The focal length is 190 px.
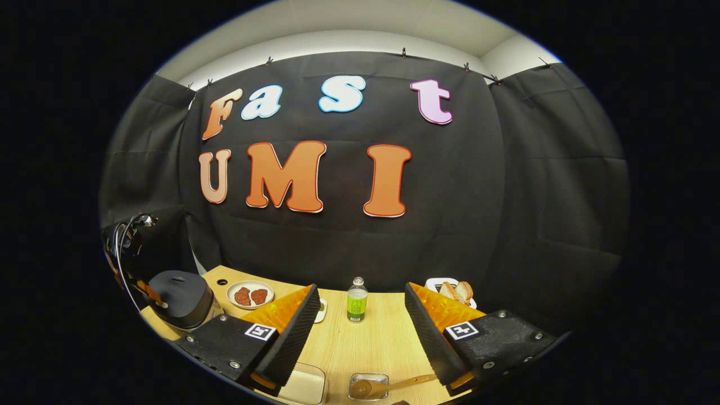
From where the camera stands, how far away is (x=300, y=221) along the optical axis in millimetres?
714

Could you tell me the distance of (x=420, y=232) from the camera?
0.718 m

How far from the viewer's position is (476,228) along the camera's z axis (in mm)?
715

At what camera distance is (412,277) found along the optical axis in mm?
740

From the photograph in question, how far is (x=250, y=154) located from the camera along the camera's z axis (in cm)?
65.5

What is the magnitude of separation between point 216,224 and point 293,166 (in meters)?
0.555

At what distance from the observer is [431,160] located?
0.690m

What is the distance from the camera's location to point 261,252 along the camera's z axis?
0.729 metres

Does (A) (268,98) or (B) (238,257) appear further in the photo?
(B) (238,257)

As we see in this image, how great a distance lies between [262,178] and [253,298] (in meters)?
0.569

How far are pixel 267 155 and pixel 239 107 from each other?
0.397 metres

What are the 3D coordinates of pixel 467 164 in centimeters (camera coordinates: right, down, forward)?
(47.6, -21.2, 69.1)

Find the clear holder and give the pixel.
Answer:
(357,380)

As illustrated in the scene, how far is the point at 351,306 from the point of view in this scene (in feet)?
1.592

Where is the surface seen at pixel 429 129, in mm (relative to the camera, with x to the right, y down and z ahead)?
(294, -375, 679)

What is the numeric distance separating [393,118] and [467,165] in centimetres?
40.3
